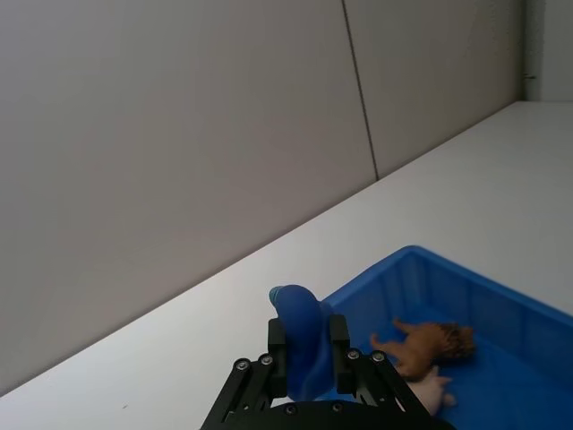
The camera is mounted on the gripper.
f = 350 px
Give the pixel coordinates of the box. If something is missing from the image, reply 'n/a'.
column 429, row 267
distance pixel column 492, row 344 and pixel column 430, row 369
6.9 centimetres
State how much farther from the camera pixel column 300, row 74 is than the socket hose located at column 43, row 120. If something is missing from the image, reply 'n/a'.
n/a
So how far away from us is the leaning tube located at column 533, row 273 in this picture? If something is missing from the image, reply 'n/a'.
n/a
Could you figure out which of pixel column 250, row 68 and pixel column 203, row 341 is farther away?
pixel column 250, row 68
